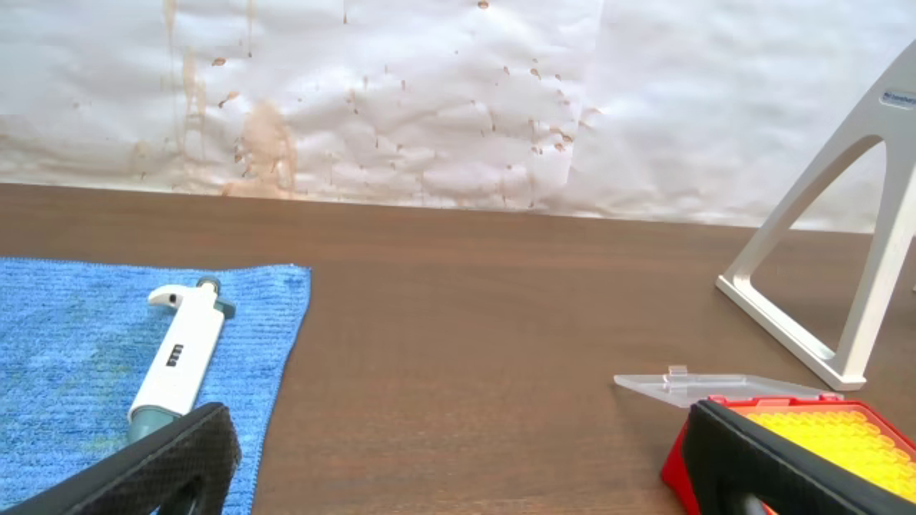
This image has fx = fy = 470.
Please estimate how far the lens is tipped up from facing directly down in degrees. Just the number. 61
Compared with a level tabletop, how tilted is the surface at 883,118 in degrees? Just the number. 90
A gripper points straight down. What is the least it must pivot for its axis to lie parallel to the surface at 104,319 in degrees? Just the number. 90
